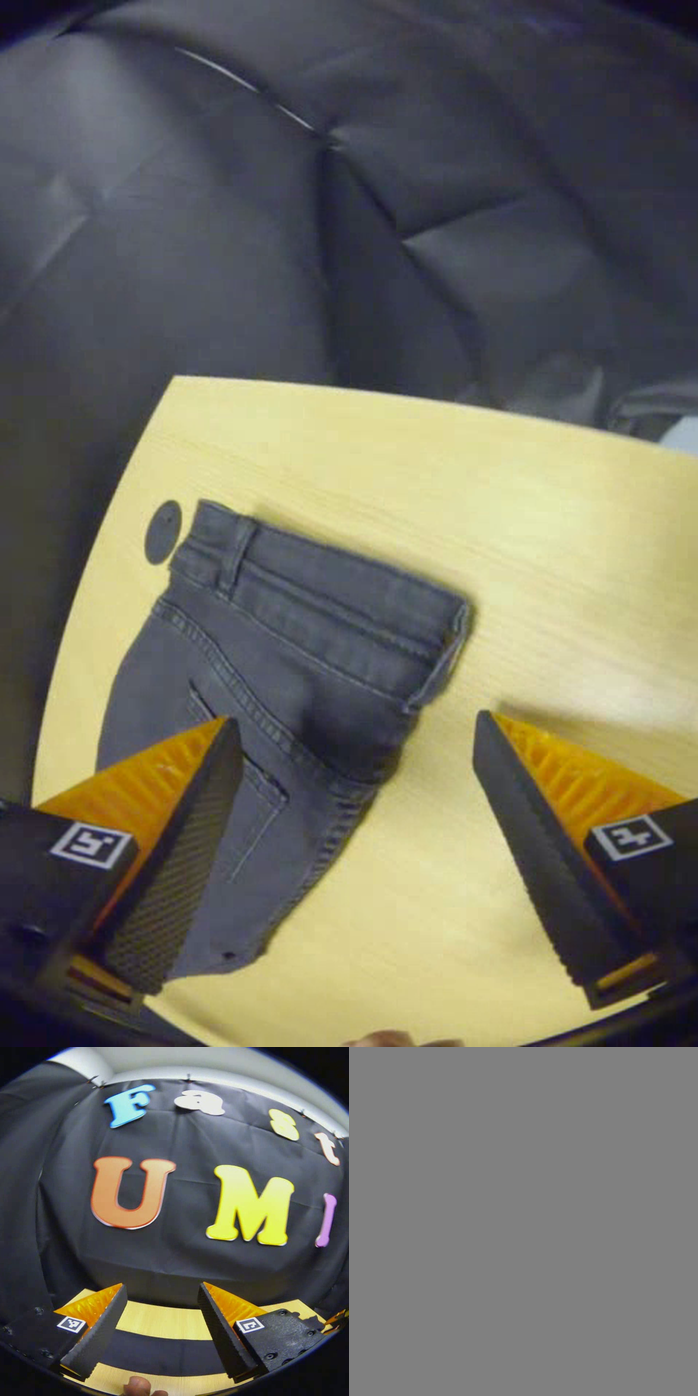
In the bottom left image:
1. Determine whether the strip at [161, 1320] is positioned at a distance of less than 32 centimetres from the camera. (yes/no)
No.
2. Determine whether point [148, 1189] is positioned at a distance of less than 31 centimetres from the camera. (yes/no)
No.
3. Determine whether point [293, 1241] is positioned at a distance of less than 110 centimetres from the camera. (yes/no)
Yes.
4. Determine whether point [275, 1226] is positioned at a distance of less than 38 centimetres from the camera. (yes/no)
No.
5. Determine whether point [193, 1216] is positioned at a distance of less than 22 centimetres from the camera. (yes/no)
No.
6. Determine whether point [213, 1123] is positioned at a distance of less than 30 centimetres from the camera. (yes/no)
No.
